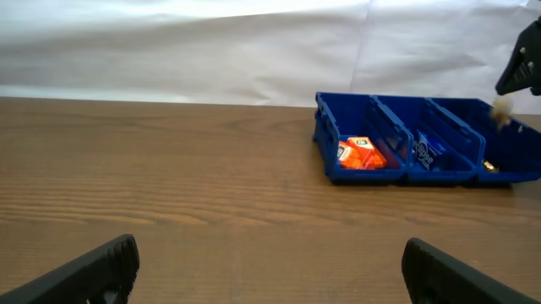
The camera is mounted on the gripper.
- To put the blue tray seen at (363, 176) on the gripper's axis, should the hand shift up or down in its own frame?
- For pointing at the blue tray seen at (363, 176), the required vertical shift in the gripper's frame is down.
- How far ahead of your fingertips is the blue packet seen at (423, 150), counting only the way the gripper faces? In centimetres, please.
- Along where the gripper points, the separation between its tips and the blue packet seen at (423, 150) is 31.9 centimetres.
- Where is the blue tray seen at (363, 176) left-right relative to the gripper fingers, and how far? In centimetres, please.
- Measured sideways from the fingers, the position of the blue tray seen at (363, 176) is 11.7 centimetres to the right.
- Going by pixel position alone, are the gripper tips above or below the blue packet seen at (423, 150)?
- The gripper tips appear below the blue packet seen at (423, 150) in the shot.
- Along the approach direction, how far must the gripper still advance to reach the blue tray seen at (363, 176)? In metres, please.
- Projected onto the approach axis, the distance from the fingertips to the blue tray seen at (363, 176) comes to 0.251 metres.
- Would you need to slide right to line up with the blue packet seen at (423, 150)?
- Yes
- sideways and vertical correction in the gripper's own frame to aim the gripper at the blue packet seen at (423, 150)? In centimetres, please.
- In the tool frame, pointing the fingers straight at the blue packet seen at (423, 150) calls for a shift of 22.2 centimetres to the right and 11.0 centimetres down.
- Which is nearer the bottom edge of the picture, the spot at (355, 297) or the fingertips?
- The spot at (355, 297) is nearer the bottom of the picture than the fingertips.
